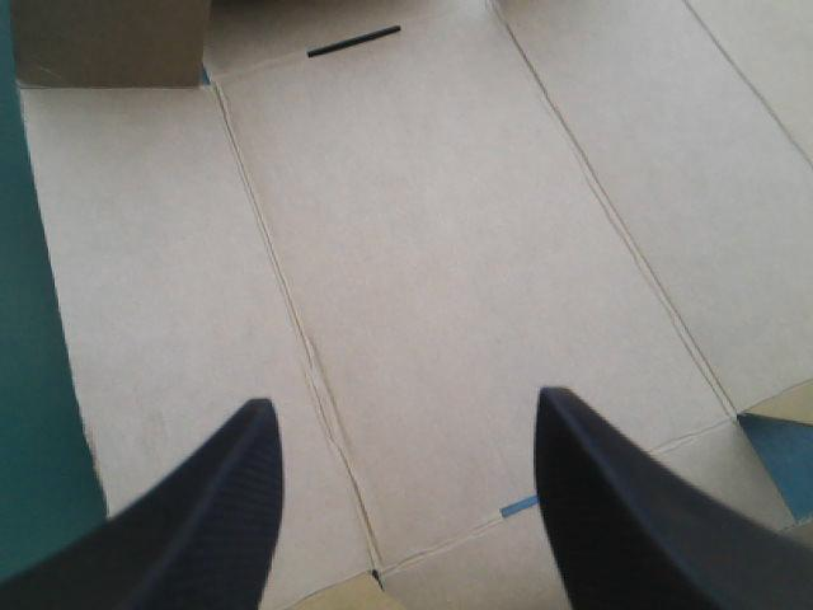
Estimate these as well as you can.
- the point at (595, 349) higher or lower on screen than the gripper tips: higher
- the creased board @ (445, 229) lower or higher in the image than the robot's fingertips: higher
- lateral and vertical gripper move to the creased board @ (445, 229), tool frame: 0.024 meters right, then 0.025 meters down
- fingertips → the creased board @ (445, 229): 0.223 meters
